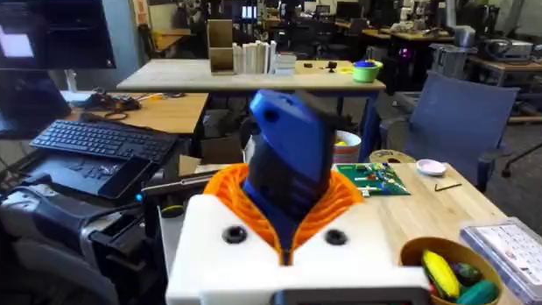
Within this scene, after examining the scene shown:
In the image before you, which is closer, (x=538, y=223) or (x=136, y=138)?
(x=136, y=138)

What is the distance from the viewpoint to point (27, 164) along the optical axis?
3.076 feet

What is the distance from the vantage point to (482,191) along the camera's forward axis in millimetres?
1560

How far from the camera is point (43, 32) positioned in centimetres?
146.9

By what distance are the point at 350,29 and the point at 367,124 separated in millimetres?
2754

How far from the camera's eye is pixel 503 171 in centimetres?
265.9

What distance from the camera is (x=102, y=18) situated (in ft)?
4.832

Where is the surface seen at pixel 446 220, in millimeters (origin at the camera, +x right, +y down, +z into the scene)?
(414, 160, 748)

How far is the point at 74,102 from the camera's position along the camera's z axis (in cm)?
158.9

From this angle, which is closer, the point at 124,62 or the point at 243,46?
the point at 243,46

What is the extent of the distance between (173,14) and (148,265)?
473.3cm

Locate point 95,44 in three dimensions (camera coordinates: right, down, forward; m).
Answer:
(-0.822, -0.507, 1.510)

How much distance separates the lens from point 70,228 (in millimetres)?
391

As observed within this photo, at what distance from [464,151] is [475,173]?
124 millimetres

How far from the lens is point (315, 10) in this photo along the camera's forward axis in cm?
462.5

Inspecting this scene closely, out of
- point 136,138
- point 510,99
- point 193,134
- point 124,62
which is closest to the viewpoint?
point 136,138

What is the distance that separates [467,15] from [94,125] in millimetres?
4101

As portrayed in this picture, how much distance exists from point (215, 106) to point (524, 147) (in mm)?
3182

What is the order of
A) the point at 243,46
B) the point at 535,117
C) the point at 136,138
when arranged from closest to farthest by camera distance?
1. the point at 136,138
2. the point at 243,46
3. the point at 535,117

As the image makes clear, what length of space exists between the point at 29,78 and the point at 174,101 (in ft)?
1.947

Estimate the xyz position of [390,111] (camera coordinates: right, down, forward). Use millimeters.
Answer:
(1299, -445, 3466)

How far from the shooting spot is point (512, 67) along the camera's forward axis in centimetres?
307.1

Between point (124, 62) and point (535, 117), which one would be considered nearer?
point (124, 62)
